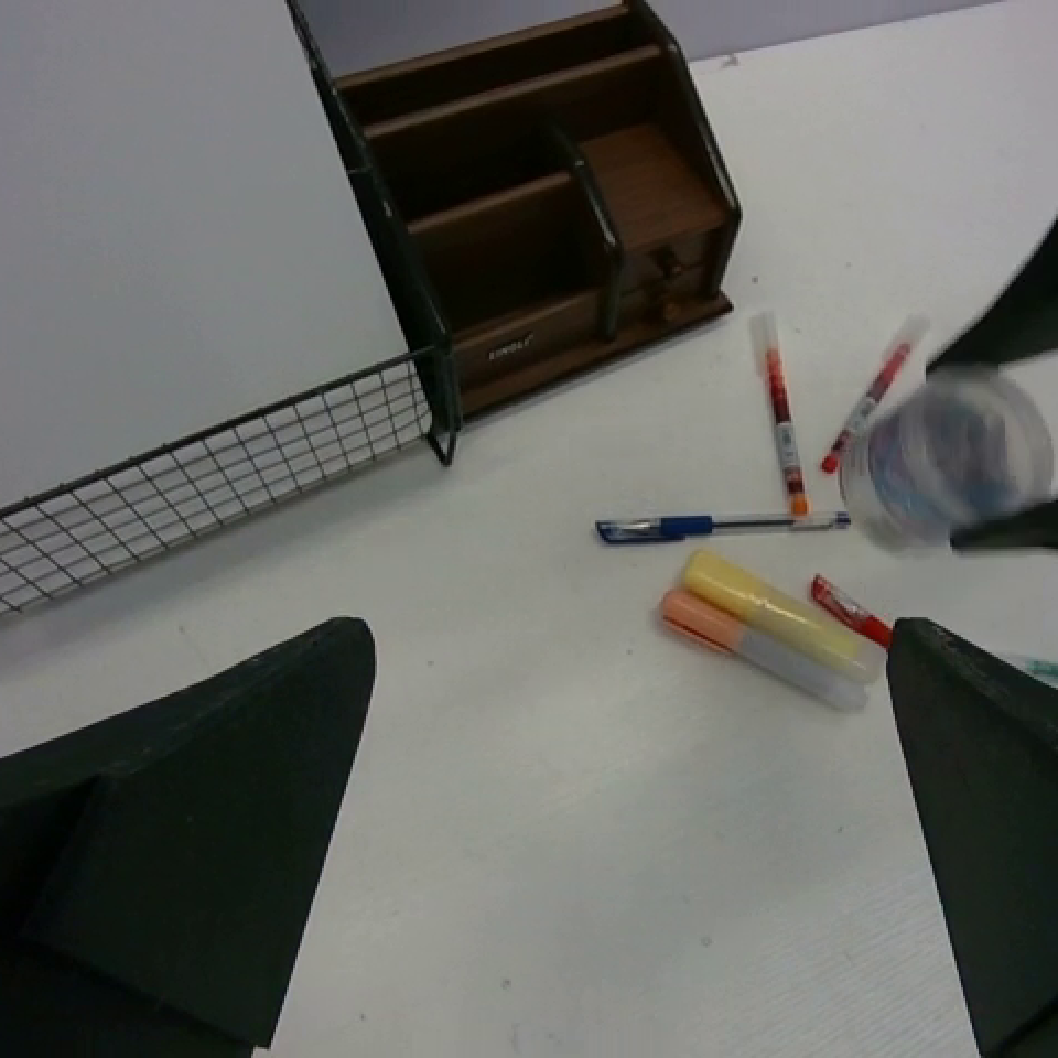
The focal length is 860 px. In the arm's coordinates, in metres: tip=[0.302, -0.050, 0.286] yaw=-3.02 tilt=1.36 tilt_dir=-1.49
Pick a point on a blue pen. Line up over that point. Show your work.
Blue pen: pixel (642, 530)
Going straight down, the gripper lands at: (565, 851)
Gap right in the picture ~ 0.036 m
Gap up in the picture ~ 0.168 m
Picture right, in the arm's axes = (cos(yaw), sin(yaw)) = (cos(-3.02), sin(-3.02)) = (-0.993, -0.121)
Picture up, in the arm's axes = (-sin(yaw), cos(yaw)) = (0.121, -0.993)
Move = gap right * picture right + gap up * picture up = 0.036 * (-0.993, -0.121) + 0.168 * (0.121, -0.993) = (-0.015, -0.171) m
New position = tip + move = (0.302, -0.050) + (-0.015, -0.171) = (0.287, -0.221) m
Length of the move = sqrt((-0.015)**2 + (-0.171)**2) = 0.172 m
Lined up before the move (within 0.02 m)? 0.172 >= 0.02, so no
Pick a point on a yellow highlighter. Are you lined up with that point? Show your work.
Yellow highlighter: pixel (721, 583)
Going straight down, the gripper lands at: (565, 851)
Gap right in the picture ~ 0.077 m
Gap up in the picture ~ 0.135 m
Picture right, in the arm's axes = (cos(yaw), sin(yaw)) = (cos(-3.02), sin(-3.02)) = (-0.993, -0.121)
Picture up, in the arm's axes = (-sin(yaw), cos(yaw)) = (0.121, -0.993)
Move = gap right * picture right + gap up * picture up = 0.077 * (-0.993, -0.121) + 0.135 * (0.121, -0.993) = (-0.060, -0.143) m
New position = tip + move = (0.302, -0.050) + (-0.060, -0.143) = (0.242, -0.193) m
Length of the move = sqrt((-0.060)**2 + (-0.143)**2) = 0.155 m
Lined up (within 0.02 m)? 0.155 >= 0.02, so no
